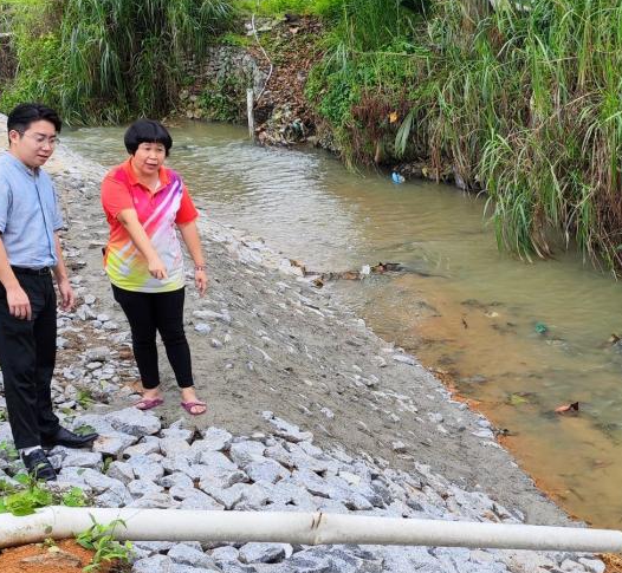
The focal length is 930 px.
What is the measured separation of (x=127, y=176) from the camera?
4223 millimetres

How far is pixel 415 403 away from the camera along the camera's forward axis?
6.02 meters

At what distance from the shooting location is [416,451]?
5215 mm

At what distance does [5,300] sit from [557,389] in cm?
392

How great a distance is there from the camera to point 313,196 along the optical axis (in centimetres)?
1148

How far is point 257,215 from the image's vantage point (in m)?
10.7

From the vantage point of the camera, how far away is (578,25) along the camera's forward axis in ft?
26.3

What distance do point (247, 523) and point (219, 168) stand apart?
407 inches

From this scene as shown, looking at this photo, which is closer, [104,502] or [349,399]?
[104,502]

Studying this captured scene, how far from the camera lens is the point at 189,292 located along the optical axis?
251 inches

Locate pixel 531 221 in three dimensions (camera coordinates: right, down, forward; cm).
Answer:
(203, -60, 861)

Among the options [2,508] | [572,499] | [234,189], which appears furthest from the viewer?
[234,189]

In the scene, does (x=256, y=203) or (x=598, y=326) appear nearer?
(x=598, y=326)

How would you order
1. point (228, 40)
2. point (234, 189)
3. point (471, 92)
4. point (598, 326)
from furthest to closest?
1. point (228, 40)
2. point (234, 189)
3. point (471, 92)
4. point (598, 326)

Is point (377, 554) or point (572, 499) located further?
point (572, 499)

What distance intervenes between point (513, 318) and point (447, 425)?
202cm

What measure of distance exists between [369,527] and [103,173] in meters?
7.79

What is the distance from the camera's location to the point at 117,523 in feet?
10.0

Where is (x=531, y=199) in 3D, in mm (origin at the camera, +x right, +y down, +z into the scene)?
(2015, -800, 8569)

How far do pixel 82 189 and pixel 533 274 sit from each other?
4.30 meters

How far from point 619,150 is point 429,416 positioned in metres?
3.09

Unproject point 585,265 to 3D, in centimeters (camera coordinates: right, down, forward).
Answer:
(250, -19, 852)

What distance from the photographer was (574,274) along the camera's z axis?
8370mm
